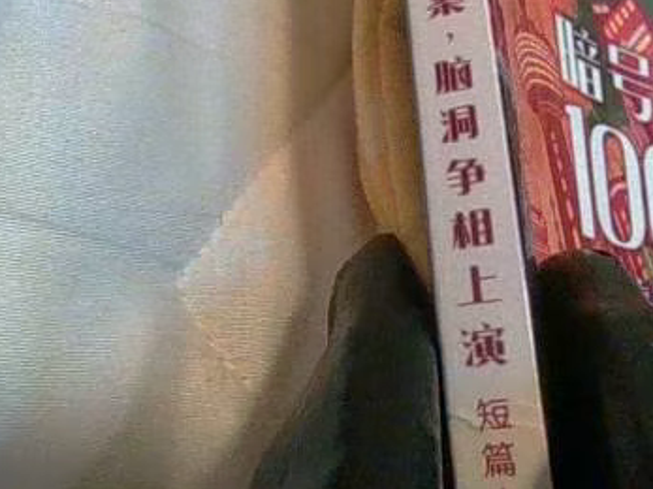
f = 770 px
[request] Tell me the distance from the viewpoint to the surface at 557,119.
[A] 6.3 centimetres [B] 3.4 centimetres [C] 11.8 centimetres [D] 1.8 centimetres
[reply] [C] 11.8 centimetres
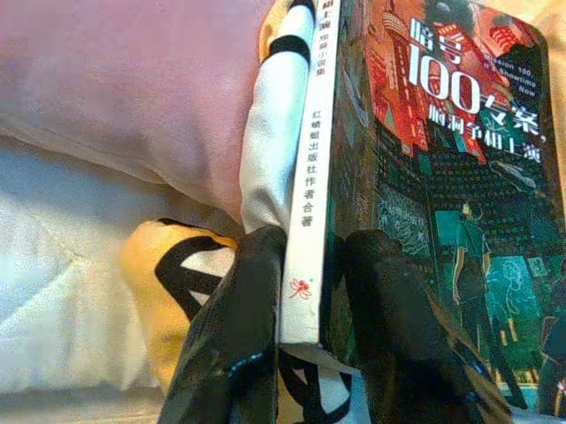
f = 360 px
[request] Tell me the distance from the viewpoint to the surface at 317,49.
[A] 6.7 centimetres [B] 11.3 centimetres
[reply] [B] 11.3 centimetres
